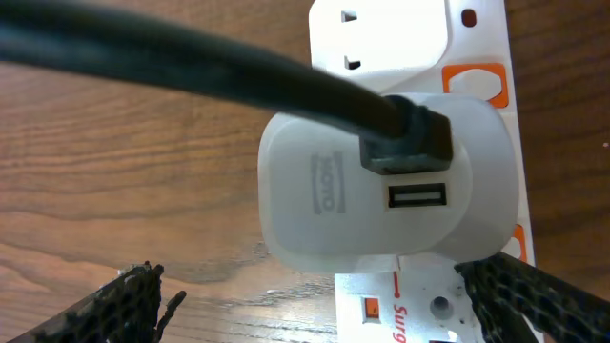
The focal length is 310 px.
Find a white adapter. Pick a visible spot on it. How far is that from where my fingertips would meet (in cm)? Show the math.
Where the fingertips would meet: at (301, 283), depth ≈ 9.5 cm
White adapter: at (350, 218), depth ≈ 7.7 cm
Forward = object depth - fingertip depth = 7.7 - 9.5 = -1.8 cm
Right of the fingertips ≈ 1.2 cm
Down from the fingertips ≈ -2.3 cm
Distance = sqrt(forward^2 + right^2 + down^2) = sqrt((-1.8)^2 + 1.2^2 + (-2.3)^2) = 3.2 cm
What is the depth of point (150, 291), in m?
0.092
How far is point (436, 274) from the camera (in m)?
0.101
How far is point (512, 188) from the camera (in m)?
0.070
